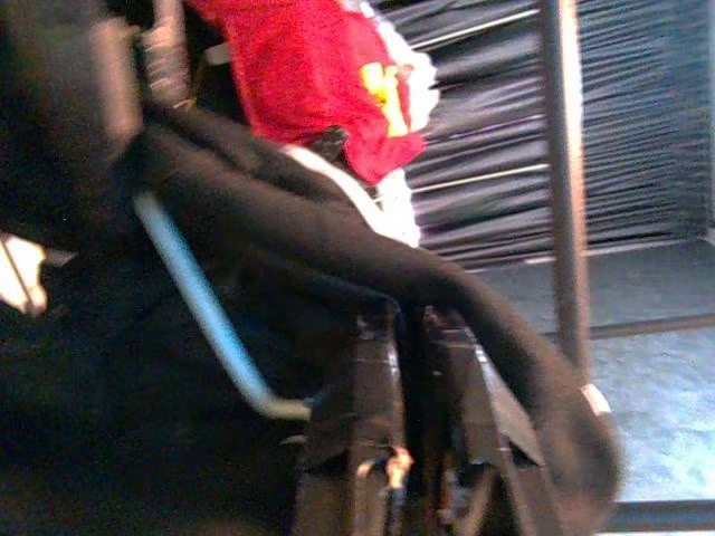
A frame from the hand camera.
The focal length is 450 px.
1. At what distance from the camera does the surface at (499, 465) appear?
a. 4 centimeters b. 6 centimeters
b.
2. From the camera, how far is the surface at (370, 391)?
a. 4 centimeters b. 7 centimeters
b.
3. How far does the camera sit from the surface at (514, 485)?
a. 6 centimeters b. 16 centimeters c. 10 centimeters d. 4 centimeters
a.
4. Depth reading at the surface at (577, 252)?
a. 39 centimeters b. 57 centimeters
b.
